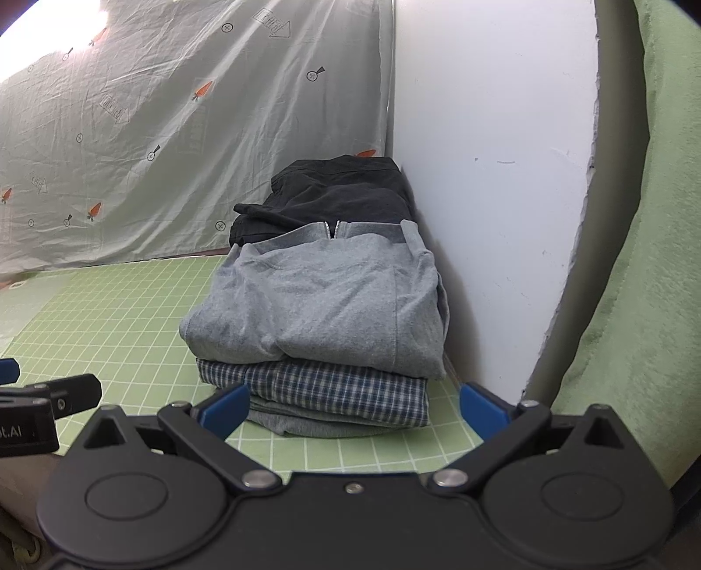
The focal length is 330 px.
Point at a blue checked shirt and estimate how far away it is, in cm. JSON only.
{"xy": [310, 384], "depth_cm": 33.3}
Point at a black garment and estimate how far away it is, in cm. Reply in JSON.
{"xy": [346, 189], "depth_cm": 58.7}
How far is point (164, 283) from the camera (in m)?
0.69
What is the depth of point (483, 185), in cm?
35.0
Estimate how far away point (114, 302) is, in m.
0.60
